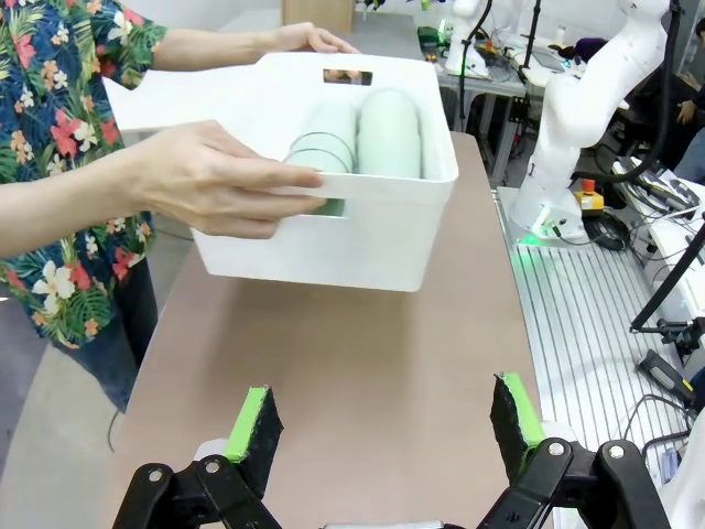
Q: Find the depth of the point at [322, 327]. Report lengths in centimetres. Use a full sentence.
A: The point at [322, 327] has a depth from the camera of 61.3 centimetres.
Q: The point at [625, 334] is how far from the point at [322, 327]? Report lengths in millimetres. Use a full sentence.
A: The direct distance between the point at [322, 327] and the point at [625, 334] works out to 706 millimetres.
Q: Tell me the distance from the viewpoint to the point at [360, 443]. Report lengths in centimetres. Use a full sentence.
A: Measured from the camera, the point at [360, 443] is 49.3 centimetres away.
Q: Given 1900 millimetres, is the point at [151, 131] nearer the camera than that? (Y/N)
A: Y
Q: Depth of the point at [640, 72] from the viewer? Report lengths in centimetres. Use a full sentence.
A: The z-distance from the camera to the point at [640, 72] is 60.4 centimetres.
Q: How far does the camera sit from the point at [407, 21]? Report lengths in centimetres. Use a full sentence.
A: From the lens, the point at [407, 21] is about 224.8 centimetres away.
